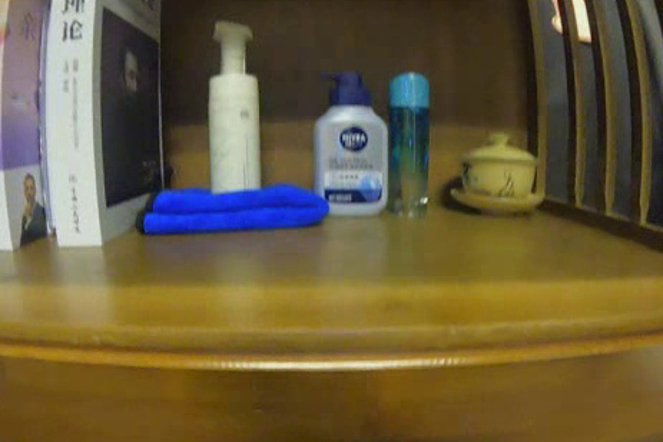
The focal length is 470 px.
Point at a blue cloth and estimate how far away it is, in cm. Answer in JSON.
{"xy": [278, 205], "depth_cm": 33.1}
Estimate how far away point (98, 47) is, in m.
0.26
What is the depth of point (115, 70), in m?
0.29
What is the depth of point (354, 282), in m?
0.21
